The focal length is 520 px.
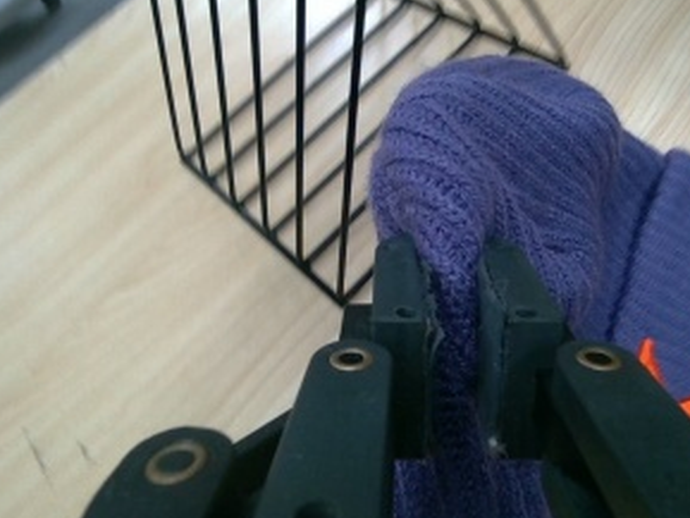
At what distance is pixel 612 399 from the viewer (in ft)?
0.196

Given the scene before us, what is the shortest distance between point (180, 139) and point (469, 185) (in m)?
0.293

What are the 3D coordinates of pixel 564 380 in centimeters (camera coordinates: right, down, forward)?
(2.9, 1.6, 6.6)

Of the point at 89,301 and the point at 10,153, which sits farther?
the point at 10,153

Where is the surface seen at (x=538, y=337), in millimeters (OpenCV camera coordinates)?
(29, 12, 75)

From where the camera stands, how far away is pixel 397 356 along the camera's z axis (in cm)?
7.8

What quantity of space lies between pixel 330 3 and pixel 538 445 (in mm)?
372

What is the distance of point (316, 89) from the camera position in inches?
13.45

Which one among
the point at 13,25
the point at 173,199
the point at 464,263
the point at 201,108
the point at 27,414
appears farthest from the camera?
the point at 13,25

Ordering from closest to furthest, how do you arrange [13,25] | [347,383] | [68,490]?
[347,383] → [68,490] → [13,25]

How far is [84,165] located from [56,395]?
0.159m

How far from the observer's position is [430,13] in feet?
1.129

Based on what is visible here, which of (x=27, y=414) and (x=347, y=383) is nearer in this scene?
(x=347, y=383)

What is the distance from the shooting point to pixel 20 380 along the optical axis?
30.9cm

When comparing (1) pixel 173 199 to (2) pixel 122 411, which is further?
(1) pixel 173 199

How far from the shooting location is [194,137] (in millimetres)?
355

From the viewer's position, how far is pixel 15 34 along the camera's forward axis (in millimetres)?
1589

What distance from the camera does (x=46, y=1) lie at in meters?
1.587

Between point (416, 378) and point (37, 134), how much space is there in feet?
1.374

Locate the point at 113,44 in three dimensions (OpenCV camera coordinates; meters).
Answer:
(-0.185, -0.173, 0.430)

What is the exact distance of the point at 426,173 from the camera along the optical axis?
0.352 feet

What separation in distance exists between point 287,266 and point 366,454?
0.238 metres

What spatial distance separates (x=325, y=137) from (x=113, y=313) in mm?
162
